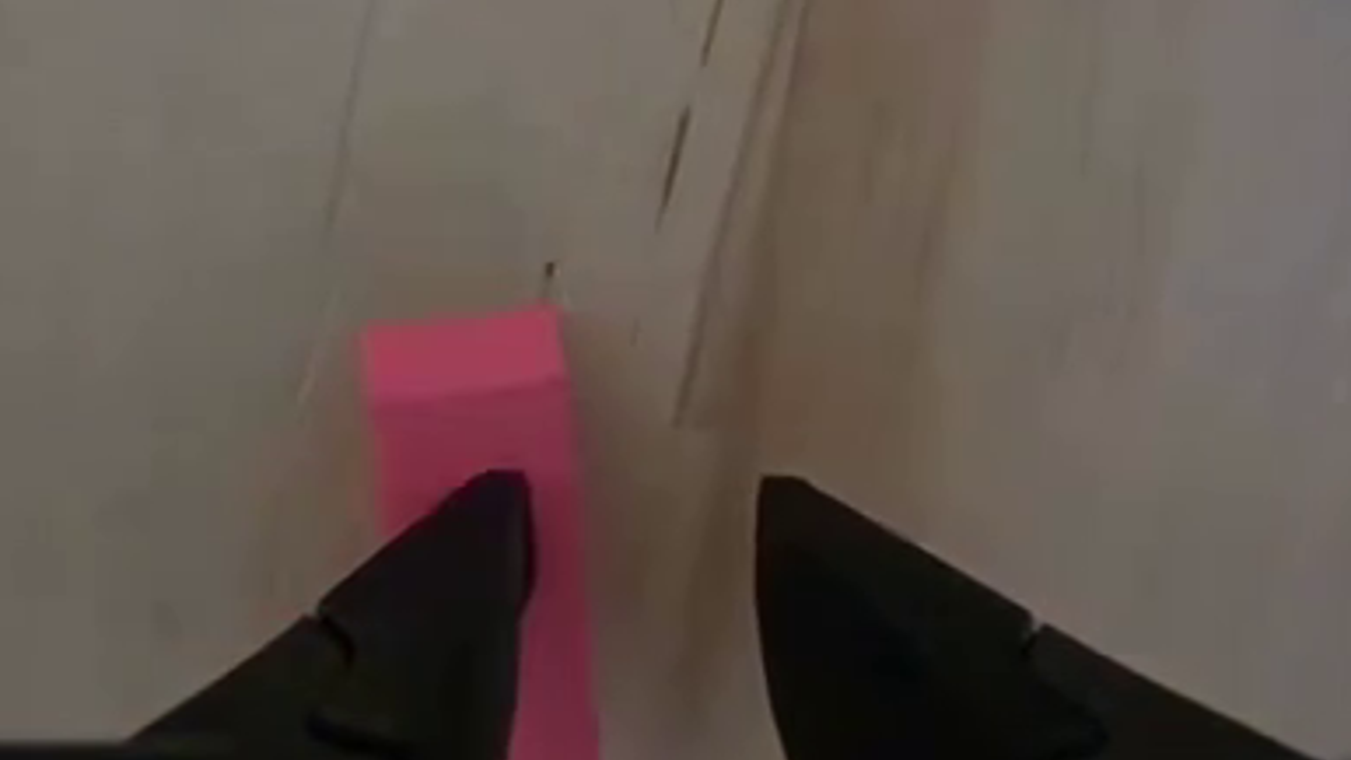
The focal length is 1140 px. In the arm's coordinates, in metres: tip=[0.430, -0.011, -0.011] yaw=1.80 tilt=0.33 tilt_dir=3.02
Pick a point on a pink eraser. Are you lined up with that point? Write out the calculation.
Pink eraser: at (467, 390)
Going straight down, the gripper lands at: (654, 540)
Offset right in the image ≈ -0.018 m
Offset up in the image ≈ 0.015 m
Image right, in the arm's axes = (cos(yaw), sin(yaw)) = (cos(1.80), sin(1.80)) = (-0.227, 0.974)
Image up, in the arm's axes = (-sin(yaw), cos(yaw)) = (-0.974, -0.227)
Move = offset right × image right + offset up × image up = -0.018 × (-0.227, 0.974) + 0.015 × (-0.974, -0.227) = (-0.011, -0.021) m
Target = tip + move = (0.430, -0.011) + (-0.011, -0.021) = (0.419, -0.032) m
Distance to move = √((-0.011)² + (-0.021)²) = 0.024 m
Lined up (within 0.02 m)? 0.024 ≥ 0.02, so no
